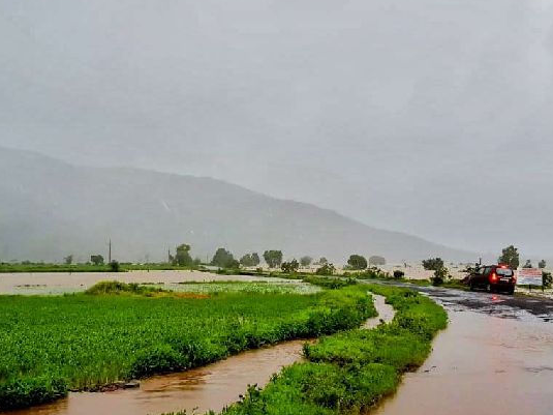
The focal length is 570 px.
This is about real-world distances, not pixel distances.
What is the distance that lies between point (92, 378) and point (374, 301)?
36.2 meters

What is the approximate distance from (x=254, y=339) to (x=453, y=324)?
12.7 metres

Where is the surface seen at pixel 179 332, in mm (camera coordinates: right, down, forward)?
(-4211, 5432, 24413)

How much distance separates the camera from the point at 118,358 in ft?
62.0

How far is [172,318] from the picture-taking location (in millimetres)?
30606

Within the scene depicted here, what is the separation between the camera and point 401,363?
1944 centimetres

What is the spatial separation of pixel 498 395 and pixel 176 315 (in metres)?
20.5

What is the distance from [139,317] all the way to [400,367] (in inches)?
663

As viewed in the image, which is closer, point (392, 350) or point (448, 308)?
point (392, 350)

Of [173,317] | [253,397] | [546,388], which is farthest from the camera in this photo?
[173,317]

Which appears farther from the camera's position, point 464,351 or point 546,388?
point 464,351

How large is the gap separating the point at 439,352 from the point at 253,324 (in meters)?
8.64

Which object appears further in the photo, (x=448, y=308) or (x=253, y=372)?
(x=448, y=308)

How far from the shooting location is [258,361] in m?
21.6

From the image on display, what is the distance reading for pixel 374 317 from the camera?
36769 mm

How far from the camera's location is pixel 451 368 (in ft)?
63.8

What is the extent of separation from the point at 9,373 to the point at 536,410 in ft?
47.6

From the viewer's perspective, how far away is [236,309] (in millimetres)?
36209

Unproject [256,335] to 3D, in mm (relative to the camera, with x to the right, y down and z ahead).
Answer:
(-885, 5736, 25243)

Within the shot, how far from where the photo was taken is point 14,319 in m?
30.0

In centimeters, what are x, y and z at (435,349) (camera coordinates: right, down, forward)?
(654, 585, 2349)

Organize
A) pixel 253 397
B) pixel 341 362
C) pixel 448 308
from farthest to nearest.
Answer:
pixel 448 308 → pixel 341 362 → pixel 253 397

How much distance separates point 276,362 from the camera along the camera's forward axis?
70.0 ft
